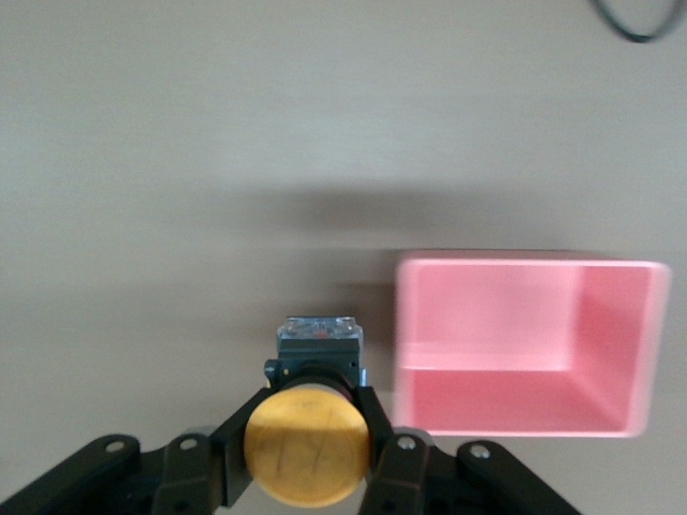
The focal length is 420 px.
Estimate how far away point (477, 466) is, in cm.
10.3
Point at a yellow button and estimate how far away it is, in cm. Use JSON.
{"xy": [306, 444], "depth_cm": 12.2}
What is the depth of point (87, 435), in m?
0.33
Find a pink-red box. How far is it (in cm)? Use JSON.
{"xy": [521, 342], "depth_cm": 31.4}
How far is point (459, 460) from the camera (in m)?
0.11
